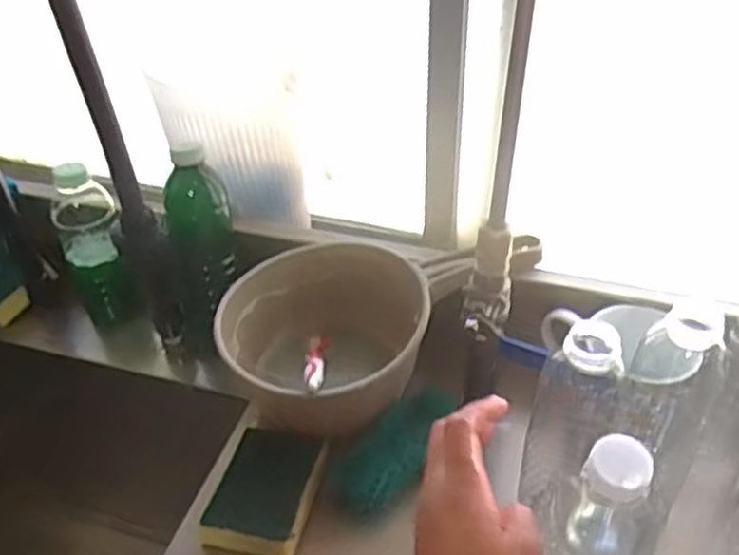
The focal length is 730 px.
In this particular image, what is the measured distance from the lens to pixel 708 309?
0.46 meters

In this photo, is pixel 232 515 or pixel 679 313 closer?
pixel 679 313

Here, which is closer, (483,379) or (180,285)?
(483,379)

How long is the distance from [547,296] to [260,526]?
30.8cm

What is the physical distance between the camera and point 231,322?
0.63 metres

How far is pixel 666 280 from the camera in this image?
25.02 inches

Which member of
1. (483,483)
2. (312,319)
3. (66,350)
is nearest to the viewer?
(483,483)

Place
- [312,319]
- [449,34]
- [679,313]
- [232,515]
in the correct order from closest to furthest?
[679,313] → [232,515] → [449,34] → [312,319]

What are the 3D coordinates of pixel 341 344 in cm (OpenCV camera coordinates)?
(-2.7, 6.4, 70.4)

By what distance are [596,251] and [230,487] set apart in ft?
1.21

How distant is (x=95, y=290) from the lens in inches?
28.53

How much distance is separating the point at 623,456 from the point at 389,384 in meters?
0.28

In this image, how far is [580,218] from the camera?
648 mm

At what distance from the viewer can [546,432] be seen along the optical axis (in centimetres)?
57.4

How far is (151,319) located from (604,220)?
1.444ft

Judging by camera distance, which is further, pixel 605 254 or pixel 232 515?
pixel 605 254

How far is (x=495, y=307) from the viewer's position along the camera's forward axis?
56.5 cm

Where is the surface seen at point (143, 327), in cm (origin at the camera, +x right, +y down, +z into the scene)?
(-22.7, 5.0, 73.9)

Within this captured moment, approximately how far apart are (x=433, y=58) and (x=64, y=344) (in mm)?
487

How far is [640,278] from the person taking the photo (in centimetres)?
64.2

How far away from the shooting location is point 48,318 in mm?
759

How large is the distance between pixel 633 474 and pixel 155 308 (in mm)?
494

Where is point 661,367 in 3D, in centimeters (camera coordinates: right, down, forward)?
(19.2, 5.9, 48.3)
